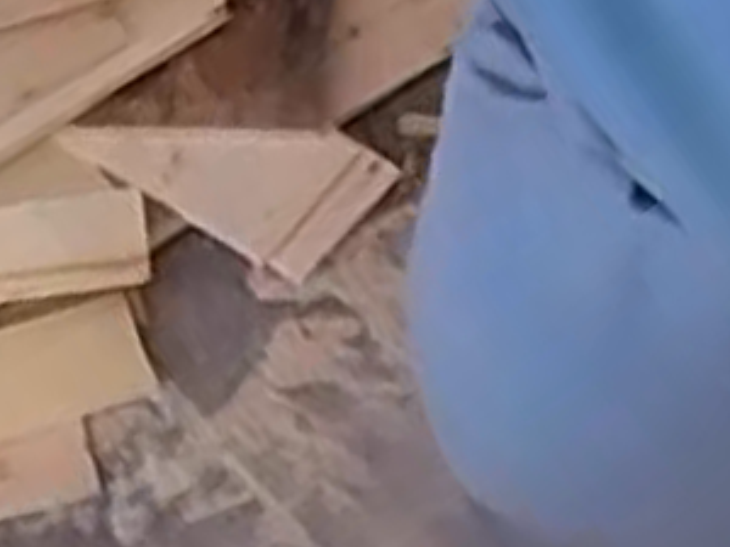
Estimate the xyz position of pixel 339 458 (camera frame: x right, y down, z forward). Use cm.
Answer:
(-2.2, 16.1, 150.4)

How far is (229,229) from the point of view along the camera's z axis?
5.201 feet

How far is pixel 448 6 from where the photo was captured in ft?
5.458

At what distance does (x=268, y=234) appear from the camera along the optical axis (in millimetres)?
1590

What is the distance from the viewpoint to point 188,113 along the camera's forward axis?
5.307 ft

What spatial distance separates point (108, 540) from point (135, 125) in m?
0.384

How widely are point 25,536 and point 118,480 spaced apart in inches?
3.59

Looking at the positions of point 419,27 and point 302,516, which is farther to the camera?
point 419,27

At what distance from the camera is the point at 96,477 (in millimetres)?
1503

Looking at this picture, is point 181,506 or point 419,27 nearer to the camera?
point 181,506

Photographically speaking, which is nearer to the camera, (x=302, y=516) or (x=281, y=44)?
(x=302, y=516)

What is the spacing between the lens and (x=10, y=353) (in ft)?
5.029

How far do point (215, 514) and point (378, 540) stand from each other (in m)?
0.148

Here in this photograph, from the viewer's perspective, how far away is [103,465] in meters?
1.508

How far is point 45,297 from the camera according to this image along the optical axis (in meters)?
1.553

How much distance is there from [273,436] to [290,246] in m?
0.181

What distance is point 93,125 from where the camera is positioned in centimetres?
157.8

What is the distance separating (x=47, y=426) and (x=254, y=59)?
15.81 inches

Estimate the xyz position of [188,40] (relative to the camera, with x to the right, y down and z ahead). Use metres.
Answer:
(-0.168, -0.222, 1.622)

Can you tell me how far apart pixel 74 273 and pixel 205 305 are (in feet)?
0.402

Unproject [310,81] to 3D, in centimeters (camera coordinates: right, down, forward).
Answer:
(-5.3, -18.6, 164.9)
